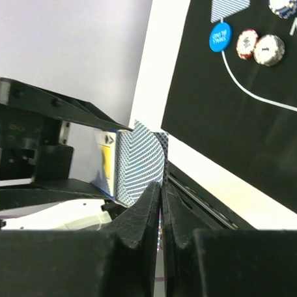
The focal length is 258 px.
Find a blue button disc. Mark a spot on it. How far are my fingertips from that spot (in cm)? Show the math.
Where the fingertips would meet: at (160, 187), depth ≈ 14.9 cm
Blue button disc: at (219, 37), depth ≈ 45.6 cm
Forward = object depth - fingertip depth = 45.6 - 14.9 = 30.7 cm
Right of the fingertips ≈ 9.9 cm
Down from the fingertips ≈ -23.0 cm
Distance = sqrt(forward^2 + right^2 + down^2) = sqrt(30.7^2 + 9.9^2 + (-23.0)^2) = 39.6 cm
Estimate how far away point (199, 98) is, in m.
0.508
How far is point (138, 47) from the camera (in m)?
0.731
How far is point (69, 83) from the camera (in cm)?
67.3
